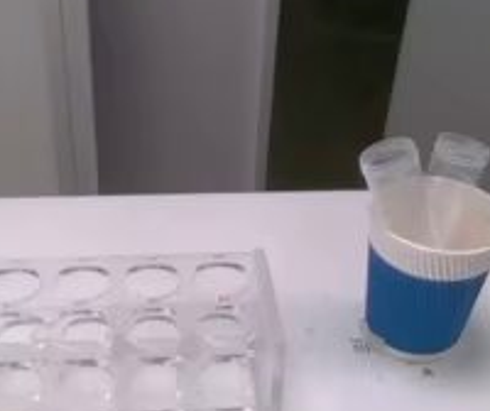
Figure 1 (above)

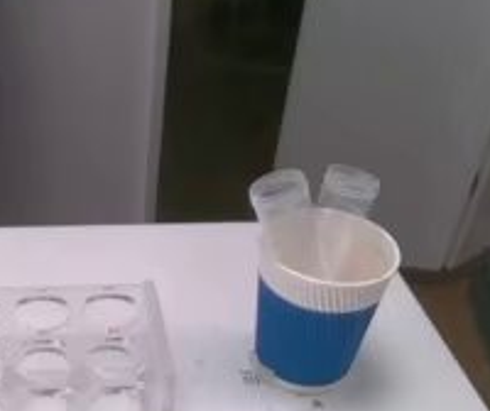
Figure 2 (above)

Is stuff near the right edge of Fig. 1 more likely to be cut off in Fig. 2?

No.

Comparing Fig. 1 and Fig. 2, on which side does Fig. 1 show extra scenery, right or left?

Left.

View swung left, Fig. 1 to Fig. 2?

No.

